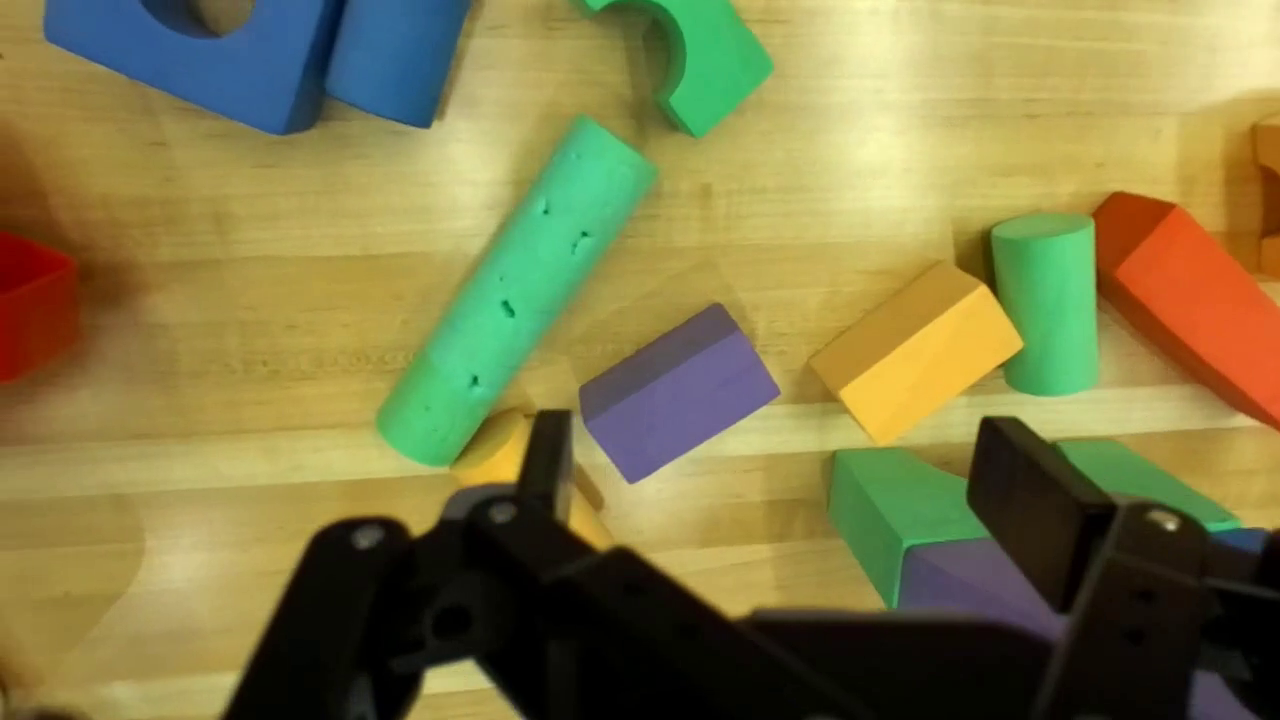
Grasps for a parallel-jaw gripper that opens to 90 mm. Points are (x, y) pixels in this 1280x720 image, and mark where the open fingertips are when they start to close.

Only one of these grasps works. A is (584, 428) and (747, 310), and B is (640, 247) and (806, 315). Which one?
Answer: A

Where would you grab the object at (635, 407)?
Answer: [[606, 328], [756, 416]]

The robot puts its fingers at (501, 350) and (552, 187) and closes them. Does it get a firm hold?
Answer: No

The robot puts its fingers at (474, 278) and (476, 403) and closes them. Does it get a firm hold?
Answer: No

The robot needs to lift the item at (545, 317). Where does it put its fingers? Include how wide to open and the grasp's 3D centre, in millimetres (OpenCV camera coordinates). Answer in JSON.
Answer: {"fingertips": [[451, 250], [571, 327]], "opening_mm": 58, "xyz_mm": [-53, -29, 303]}

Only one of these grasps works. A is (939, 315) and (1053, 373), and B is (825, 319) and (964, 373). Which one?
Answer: B

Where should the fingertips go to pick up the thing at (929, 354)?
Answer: [[813, 392], [969, 267]]

